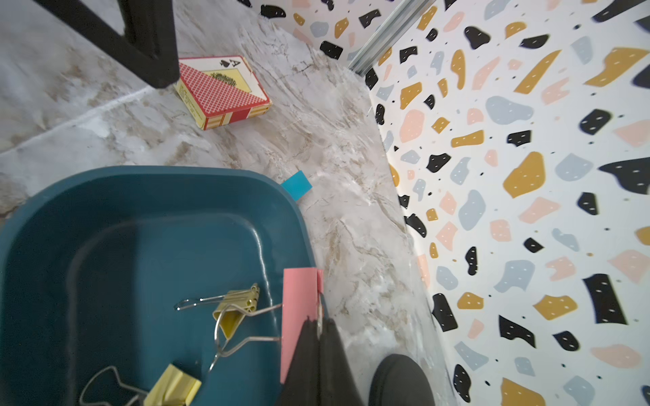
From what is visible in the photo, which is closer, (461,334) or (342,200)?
(342,200)

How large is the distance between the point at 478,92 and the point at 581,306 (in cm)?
31.4

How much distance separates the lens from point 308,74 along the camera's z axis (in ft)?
1.313

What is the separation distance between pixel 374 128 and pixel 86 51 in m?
0.429

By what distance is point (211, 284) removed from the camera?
195mm

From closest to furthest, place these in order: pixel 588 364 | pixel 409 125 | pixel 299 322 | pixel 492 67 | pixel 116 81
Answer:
pixel 299 322 < pixel 116 81 < pixel 588 364 < pixel 492 67 < pixel 409 125

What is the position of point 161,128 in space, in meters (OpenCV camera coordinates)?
(-0.151, -0.065, 0.217)

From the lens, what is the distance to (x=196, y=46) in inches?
10.76

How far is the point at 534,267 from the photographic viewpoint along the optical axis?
0.321 metres

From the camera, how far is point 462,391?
37.7 centimetres

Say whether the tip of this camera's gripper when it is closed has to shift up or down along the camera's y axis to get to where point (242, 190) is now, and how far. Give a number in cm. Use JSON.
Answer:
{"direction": "up", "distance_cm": 6.0}

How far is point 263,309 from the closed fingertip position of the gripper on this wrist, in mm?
136

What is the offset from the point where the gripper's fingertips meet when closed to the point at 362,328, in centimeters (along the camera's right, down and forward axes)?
(5.2, 9.7, 18.9)

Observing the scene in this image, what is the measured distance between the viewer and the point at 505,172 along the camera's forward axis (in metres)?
0.350

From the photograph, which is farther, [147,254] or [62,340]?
[147,254]

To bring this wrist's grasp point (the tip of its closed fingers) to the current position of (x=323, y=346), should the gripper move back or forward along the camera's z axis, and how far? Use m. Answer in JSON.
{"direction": "back", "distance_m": 0.019}

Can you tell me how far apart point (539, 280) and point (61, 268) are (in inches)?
19.85

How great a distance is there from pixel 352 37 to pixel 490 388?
26.07 inches

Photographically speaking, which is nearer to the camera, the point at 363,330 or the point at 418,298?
the point at 363,330

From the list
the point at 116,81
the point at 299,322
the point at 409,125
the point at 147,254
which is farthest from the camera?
the point at 409,125

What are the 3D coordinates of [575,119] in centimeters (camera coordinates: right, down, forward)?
(33.3, -9.9, 29.7)

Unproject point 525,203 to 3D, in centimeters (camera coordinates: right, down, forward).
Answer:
(29.9, 0.3, 33.1)

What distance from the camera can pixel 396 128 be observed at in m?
0.496

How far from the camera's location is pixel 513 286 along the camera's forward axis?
13.27 inches

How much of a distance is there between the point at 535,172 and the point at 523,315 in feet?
0.632

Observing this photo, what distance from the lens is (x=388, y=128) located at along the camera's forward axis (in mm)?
511

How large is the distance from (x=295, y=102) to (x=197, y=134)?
0.164m
